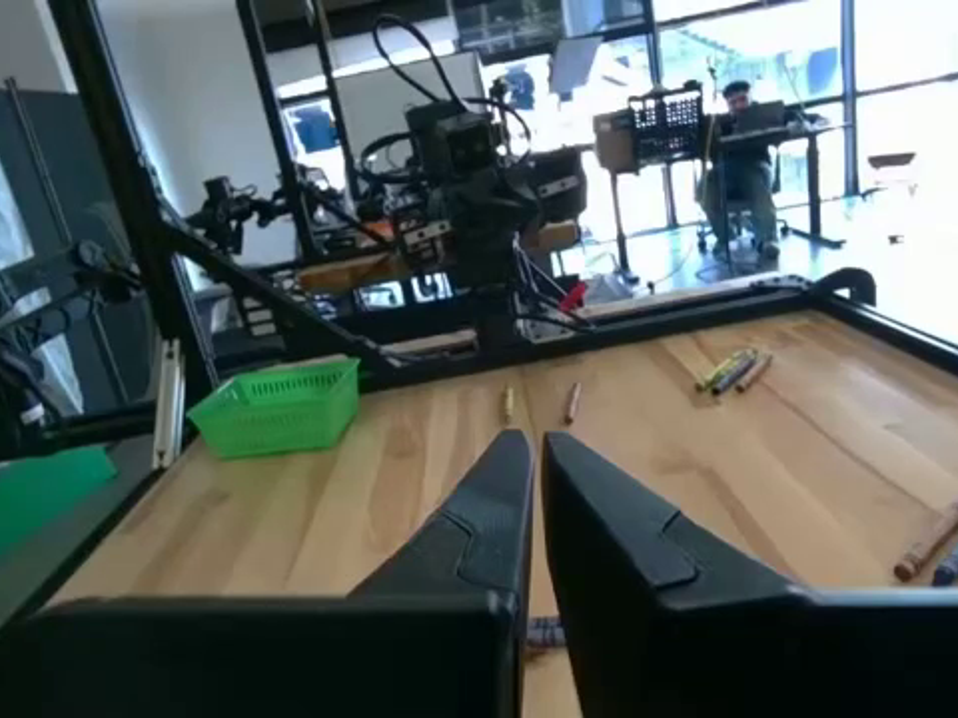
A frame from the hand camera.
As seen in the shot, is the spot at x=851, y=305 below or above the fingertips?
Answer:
above
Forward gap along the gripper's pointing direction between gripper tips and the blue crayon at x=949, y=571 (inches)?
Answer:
~6.6 in
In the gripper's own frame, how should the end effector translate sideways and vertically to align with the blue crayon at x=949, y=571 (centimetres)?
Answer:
right: 22.2 cm, down: 15.7 cm
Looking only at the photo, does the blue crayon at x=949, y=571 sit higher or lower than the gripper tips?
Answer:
lower
